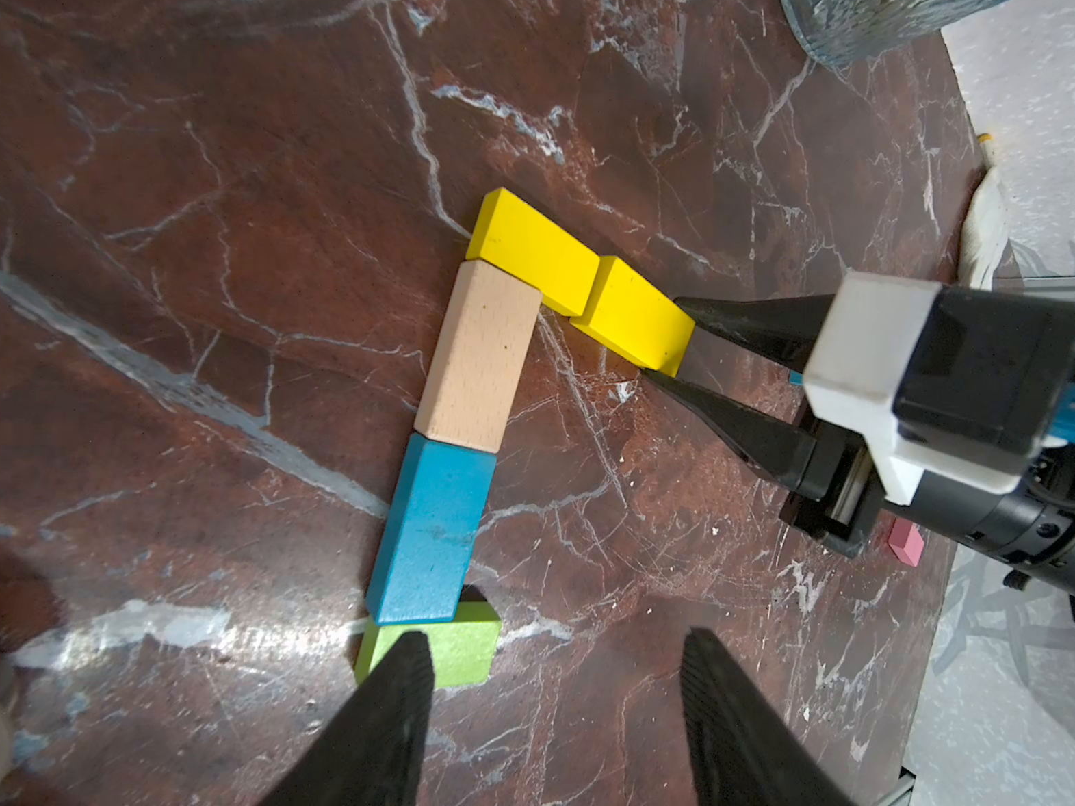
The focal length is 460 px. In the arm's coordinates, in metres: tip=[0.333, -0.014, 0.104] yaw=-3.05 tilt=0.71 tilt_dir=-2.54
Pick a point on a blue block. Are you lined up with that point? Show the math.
Blue block: pixel (432, 533)
Spot straight below the gripper: (421, 524)
Error right in the image ≈ 0.004 m
Error up in the image ≈ -0.004 m
Image right, in the arm's axes = (cos(yaw), sin(yaw)) = (cos(-3.05), sin(-3.05)) = (-0.996, -0.091)
Image up, in the arm's axes = (-sin(yaw), cos(yaw)) = (0.091, -0.996)
Move = error right × image right + error up × image up = 0.004 × (-0.996, -0.091) + (-0.004) × (0.091, -0.996) = (-0.004, 0.004) m
Target = tip + move = (0.333, -0.014) + (-0.004, 0.004) = (0.329, -0.010) m
Length of the move = √((-0.004)² + 0.004²) = 0.006 m
Lined up (within 0.02 m)? 0.006 < 0.02, so yes
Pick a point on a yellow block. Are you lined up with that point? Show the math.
Yellow block: pixel (533, 252)
Spot straight below the gripper: (421, 524)
Error right in the image ≈ 0.045 m
Error up in the image ≈ 0.087 m
Image right, in the arm's axes = (cos(yaw), sin(yaw)) = (cos(-3.05), sin(-3.05)) = (-0.996, -0.091)
Image up, in the arm's axes = (-sin(yaw), cos(yaw)) = (0.091, -0.996)
Move = error right × image right + error up × image up = 0.045 × (-0.996, -0.091) + 0.087 × (0.091, -0.996) = (-0.037, -0.091) m
Target = tip + move = (0.333, -0.014) + (-0.037, -0.091) = (0.296, -0.105) m
Length of the move = √((-0.037)² + (-0.091)²) = 0.098 m
Lined up (within 0.02 m)? 0.098 ≥ 0.02, so no
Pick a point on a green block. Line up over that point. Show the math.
Green block: pixel (454, 642)
Spot straight below the gripper: (421, 524)
Error right in the image ≈ 0.012 m
Error up in the image ≈ -0.048 m
Image right, in the arm's axes = (cos(yaw), sin(yaw)) = (cos(-3.05), sin(-3.05)) = (-0.996, -0.091)
Image up, in the arm's axes = (-sin(yaw), cos(yaw)) = (0.091, -0.996)
Move = error right × image right + error up × image up = 0.012 × (-0.996, -0.091) + (-0.048) × (0.091, -0.996) = (-0.016, 0.047) m
Target = tip + move = (0.333, -0.014) + (-0.016, 0.047) = (0.317, 0.033) m
Length of the move = √((-0.016)² + 0.047²) = 0.050 m
Lined up to begin with (within 0.02 m)? 0.050 ≥ 0.02, so no
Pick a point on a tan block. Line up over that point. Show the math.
Tan block: pixel (478, 355)
Spot straight below the gripper: (421, 524)
Error right in the image ≈ 0.022 m
Error up in the image ≈ 0.053 m
Image right, in the arm's axes = (cos(yaw), sin(yaw)) = (cos(-3.05), sin(-3.05)) = (-0.996, -0.091)
Image up, in the arm's axes = (-sin(yaw), cos(yaw)) = (0.091, -0.996)
Move = error right × image right + error up × image up = 0.022 × (-0.996, -0.091) + 0.053 × (0.091, -0.996) = (-0.017, -0.055) m
Target = tip + move = (0.333, -0.014) + (-0.017, -0.055) = (0.316, -0.069) m
Length of the move = √((-0.017)² + (-0.055)²) = 0.058 m
Lined up to begin with (within 0.02 m)? 0.058 ≥ 0.02, so no
